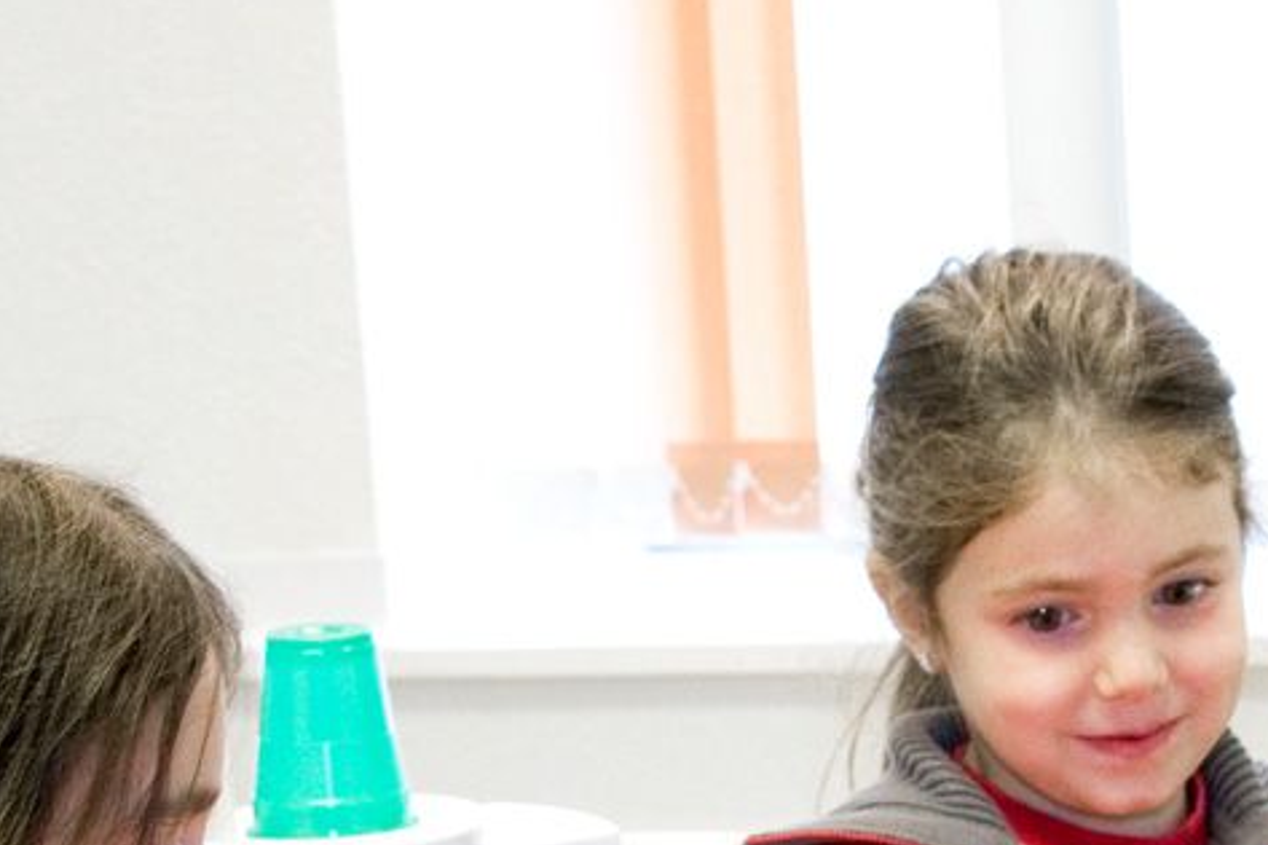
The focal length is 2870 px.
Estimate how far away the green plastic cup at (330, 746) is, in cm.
136.9
